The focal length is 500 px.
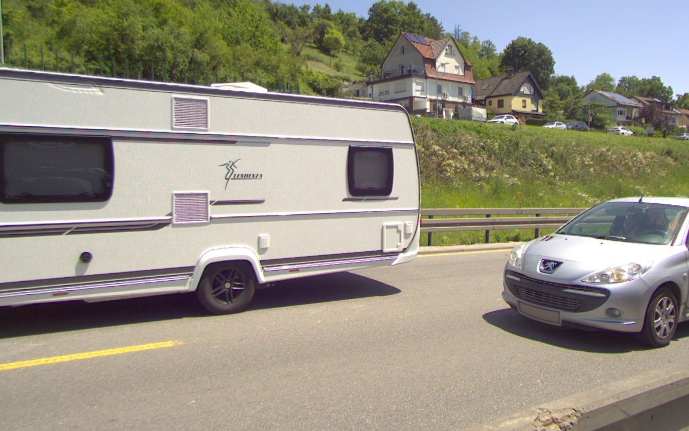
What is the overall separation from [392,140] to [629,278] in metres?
3.23

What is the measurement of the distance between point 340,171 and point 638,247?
3.57m

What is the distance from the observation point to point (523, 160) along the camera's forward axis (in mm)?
33694

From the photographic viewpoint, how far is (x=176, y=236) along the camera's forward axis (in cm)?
545

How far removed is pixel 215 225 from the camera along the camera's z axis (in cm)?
566

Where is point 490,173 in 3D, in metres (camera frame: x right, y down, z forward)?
(7.63, -2.10, 25.79)

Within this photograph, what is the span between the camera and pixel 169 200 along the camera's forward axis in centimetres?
537

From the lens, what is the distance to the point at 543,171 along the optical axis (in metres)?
33.5

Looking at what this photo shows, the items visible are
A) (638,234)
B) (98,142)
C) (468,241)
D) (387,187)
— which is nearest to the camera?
(98,142)

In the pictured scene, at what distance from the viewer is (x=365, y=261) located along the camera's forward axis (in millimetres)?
6708

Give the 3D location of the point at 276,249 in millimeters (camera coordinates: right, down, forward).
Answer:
(-821, 383, 6010)

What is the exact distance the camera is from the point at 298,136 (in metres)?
6.06

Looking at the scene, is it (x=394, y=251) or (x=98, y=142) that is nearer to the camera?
(x=98, y=142)

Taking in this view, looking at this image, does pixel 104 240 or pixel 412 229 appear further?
pixel 412 229

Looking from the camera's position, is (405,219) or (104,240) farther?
(405,219)

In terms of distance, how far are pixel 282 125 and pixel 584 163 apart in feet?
128

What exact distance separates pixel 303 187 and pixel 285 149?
0.51 metres

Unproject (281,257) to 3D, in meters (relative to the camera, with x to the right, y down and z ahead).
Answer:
(-0.76, 0.48, 6.03)

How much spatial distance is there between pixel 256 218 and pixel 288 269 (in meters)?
0.74

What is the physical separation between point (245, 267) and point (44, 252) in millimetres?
1999

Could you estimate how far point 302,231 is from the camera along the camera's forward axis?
6187 millimetres

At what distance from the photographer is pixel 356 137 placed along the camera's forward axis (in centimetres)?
653

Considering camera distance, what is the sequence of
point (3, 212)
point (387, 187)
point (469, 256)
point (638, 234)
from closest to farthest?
point (3, 212)
point (638, 234)
point (387, 187)
point (469, 256)
